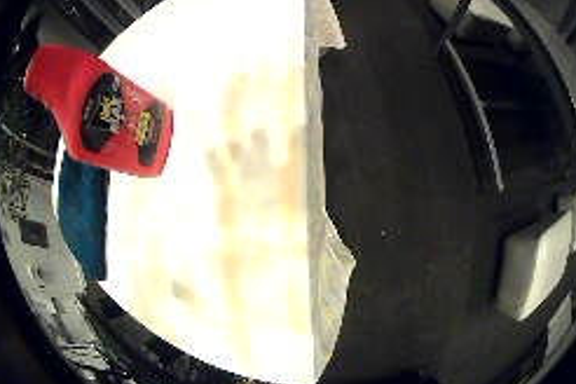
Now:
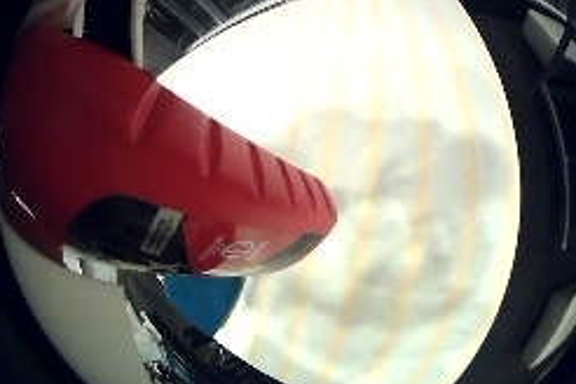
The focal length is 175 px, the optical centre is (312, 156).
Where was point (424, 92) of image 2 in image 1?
[226, 25]
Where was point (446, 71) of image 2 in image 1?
[253, 6]
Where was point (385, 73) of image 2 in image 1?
[204, 23]
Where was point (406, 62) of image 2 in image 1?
[224, 10]
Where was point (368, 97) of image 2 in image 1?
[186, 42]
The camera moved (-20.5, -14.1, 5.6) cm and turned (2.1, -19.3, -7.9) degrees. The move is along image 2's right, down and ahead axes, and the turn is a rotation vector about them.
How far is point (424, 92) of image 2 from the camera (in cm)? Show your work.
Same point in image 1: (226, 25)
Lens distortion: too large to triangulate
Estimated depth: about 23.5 cm
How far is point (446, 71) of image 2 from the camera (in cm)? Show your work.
Same point in image 1: (253, 6)
Lens distortion: too large to triangulate
Estimated depth: about 23.2 cm
